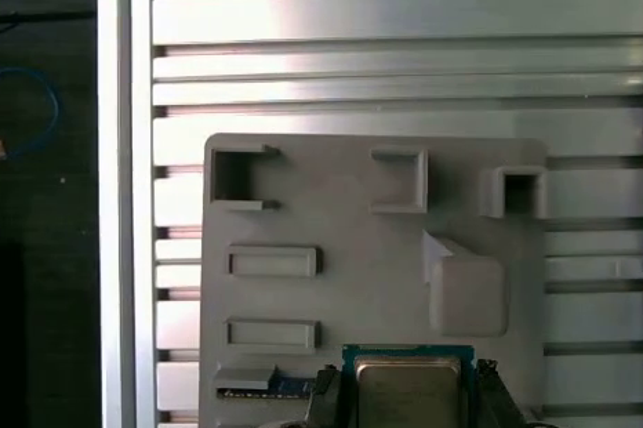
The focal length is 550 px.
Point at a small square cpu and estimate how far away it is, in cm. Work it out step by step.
Location: (411, 419)
Edge pixels: (351, 410), (468, 410)
Size in pixels = 468 − 351 = 117 px
True size ≈ 3.3 cm
Distance = focal length × true size ÷ size in pixels = 550 × 3.3 ÷ 117 = 15.5 cm
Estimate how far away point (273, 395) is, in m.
0.323
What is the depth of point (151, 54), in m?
0.360
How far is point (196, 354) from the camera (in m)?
0.355
